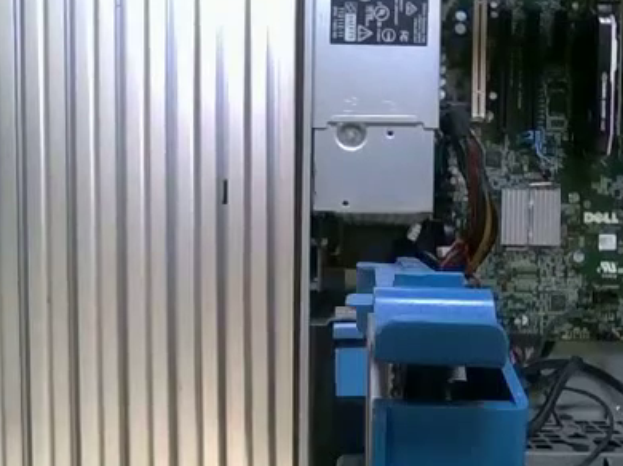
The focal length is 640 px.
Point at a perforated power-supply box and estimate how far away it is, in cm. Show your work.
Pixel: (376, 61)
Edge pixels: (312, 57), (440, 57)
Apparent size = 440 - 312 = 128 px
Actual size ~ 6.6 cm
Depth = focal length * actual size / apparent size = 640 * 6.6 / 128 = 33.0 cm
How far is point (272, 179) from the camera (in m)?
0.493
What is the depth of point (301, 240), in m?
0.328
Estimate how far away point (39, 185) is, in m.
0.490
